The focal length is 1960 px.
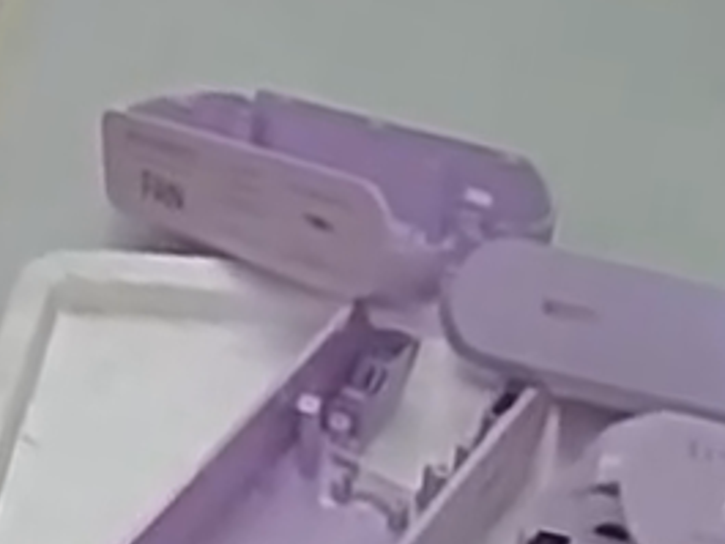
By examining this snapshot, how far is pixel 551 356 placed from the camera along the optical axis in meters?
0.372

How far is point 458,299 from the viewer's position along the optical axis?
374mm

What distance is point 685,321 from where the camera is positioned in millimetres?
363

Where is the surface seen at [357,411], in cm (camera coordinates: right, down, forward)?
(-0.1, 2.7, 38.5)

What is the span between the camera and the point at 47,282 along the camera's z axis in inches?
16.52

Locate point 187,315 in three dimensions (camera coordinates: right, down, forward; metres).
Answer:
(-0.037, 0.009, 0.419)

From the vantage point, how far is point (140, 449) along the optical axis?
38.9cm

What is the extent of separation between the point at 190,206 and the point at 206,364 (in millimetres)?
38

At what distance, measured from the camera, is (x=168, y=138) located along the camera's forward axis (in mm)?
426

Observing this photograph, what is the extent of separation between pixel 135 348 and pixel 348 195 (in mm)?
62

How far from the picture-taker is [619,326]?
1.203 ft

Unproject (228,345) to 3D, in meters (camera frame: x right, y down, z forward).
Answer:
(-0.028, 0.016, 0.414)

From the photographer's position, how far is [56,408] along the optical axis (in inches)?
15.68

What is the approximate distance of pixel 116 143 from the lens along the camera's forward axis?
44.2 cm

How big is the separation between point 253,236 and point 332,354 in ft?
0.111

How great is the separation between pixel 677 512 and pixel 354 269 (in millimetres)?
110
